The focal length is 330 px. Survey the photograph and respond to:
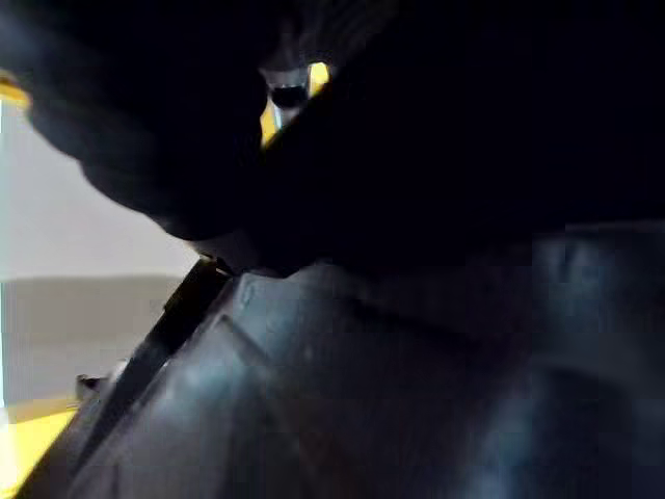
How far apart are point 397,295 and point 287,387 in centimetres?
5.7

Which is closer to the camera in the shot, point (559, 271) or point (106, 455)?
point (559, 271)

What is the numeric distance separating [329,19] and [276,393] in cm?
11.6

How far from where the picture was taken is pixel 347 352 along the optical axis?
11.1cm

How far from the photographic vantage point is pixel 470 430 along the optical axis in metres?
0.074

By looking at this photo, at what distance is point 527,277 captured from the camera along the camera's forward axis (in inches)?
3.33

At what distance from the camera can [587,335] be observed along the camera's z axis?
0.259 ft

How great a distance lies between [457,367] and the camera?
86 millimetres

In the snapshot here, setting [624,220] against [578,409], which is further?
[624,220]

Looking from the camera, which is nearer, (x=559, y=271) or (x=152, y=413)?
(x=559, y=271)

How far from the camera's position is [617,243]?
82 mm

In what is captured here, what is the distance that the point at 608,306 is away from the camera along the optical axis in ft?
0.264

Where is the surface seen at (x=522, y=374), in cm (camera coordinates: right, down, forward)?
(4.7, 2.5, 7.5)

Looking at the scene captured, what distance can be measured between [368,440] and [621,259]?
8.1 centimetres

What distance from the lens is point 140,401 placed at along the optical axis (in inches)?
6.70

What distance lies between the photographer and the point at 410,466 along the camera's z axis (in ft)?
0.277

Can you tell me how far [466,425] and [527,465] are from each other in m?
0.015

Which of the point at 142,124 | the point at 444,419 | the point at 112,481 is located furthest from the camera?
the point at 112,481

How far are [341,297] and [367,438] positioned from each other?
0.044m

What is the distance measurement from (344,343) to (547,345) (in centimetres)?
5.7

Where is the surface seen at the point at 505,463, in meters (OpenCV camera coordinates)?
(0.037, 0.039, 0.065)

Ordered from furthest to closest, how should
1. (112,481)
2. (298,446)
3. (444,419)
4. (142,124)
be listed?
1. (112,481)
2. (298,446)
3. (444,419)
4. (142,124)

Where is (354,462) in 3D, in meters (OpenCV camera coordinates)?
(0.011, 0.055, 0.093)
